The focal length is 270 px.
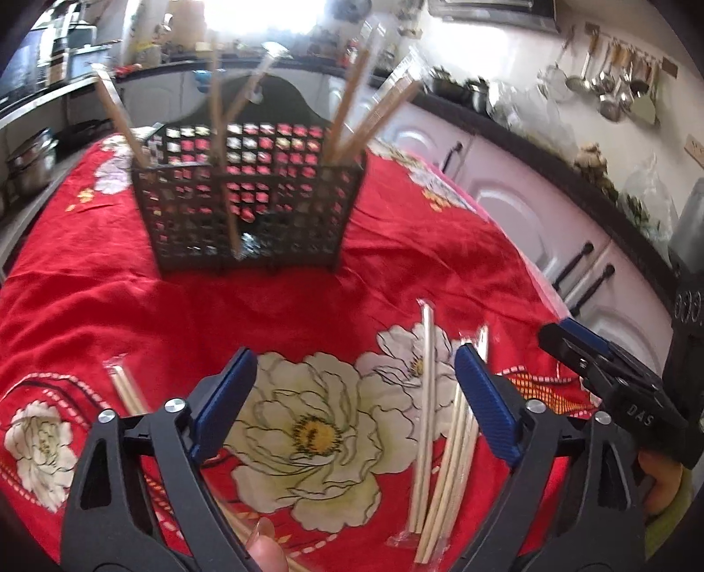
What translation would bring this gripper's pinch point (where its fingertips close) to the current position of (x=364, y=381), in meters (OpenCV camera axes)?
(0.009, 0.036, 0.053)

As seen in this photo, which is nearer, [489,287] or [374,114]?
[374,114]

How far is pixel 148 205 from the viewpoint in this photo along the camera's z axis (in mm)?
155

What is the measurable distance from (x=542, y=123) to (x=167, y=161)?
2.282ft

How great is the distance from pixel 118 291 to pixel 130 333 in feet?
0.134

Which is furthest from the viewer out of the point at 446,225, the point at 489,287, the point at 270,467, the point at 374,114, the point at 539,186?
the point at 539,186

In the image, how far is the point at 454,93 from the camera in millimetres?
682

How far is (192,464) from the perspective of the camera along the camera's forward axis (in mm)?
48

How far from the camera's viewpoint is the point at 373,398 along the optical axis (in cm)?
17.6

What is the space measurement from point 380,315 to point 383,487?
140 millimetres

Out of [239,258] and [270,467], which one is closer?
[270,467]

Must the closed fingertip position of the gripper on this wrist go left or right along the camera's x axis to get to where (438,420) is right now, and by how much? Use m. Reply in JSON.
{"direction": "right", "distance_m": 0.064}

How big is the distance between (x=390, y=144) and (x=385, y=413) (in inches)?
23.43

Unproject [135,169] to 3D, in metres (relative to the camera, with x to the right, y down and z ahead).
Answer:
(-0.148, -0.076, 0.130)

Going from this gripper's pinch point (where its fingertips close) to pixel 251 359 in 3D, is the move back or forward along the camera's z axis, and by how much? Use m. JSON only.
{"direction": "back", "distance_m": 0.022}

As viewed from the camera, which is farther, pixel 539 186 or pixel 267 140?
pixel 539 186

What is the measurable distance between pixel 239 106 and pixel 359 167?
4.39 inches

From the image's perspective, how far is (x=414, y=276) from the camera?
0.882ft

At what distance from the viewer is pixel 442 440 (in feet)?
0.527

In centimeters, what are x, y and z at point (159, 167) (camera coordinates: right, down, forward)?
(-13.0, -7.7, 13.8)

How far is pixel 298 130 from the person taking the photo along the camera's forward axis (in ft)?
0.699

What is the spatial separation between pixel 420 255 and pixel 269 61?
0.777 ft

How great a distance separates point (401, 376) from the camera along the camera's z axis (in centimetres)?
19.2

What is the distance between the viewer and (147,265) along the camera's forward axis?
197mm

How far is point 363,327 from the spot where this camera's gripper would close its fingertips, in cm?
8.7

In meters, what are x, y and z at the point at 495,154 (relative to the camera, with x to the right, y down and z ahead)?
(0.314, -0.275, 0.486)

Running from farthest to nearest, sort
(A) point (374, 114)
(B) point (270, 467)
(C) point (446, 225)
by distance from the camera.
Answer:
(C) point (446, 225)
(A) point (374, 114)
(B) point (270, 467)
